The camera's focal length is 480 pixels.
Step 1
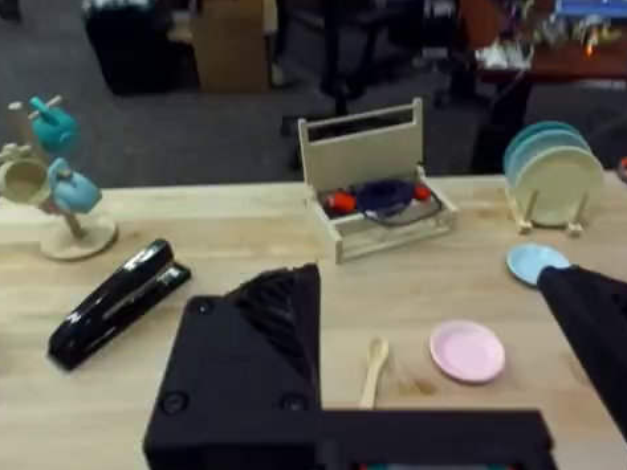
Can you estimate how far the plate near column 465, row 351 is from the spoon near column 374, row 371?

0.104 meters

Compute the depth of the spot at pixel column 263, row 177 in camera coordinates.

2.279 meters

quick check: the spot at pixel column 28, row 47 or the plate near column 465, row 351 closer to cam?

the plate near column 465, row 351

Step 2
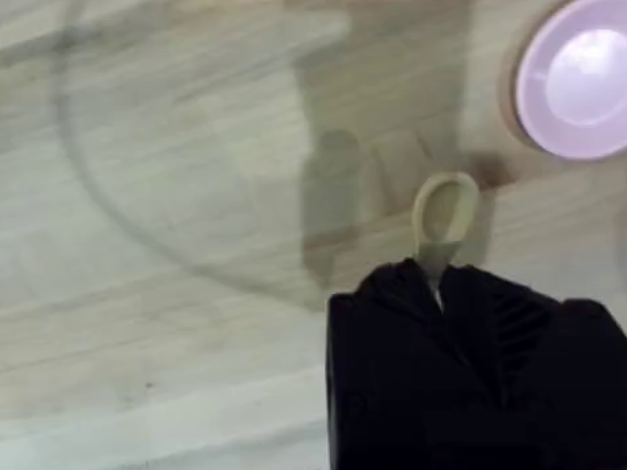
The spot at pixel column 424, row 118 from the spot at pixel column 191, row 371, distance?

0.212 meters

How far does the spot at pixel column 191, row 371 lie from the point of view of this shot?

0.313 meters

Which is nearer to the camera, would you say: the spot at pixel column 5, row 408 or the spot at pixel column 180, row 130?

the spot at pixel column 180, row 130

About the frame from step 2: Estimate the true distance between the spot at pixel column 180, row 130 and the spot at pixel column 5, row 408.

0.231 meters

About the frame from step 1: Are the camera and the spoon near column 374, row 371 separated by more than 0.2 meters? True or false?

true

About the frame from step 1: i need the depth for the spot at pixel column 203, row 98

2.955 meters

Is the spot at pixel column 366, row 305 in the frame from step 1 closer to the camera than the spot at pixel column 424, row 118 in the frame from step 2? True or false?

false

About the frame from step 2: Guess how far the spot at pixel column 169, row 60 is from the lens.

0.237 meters

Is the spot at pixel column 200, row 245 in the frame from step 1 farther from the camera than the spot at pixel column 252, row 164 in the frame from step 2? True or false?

true

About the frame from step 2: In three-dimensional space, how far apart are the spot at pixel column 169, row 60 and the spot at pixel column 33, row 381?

0.227 meters

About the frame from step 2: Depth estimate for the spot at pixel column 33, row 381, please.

0.316 meters

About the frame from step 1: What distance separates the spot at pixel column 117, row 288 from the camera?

0.543 meters

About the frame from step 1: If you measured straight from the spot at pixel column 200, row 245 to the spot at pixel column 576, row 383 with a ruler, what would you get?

0.485 meters

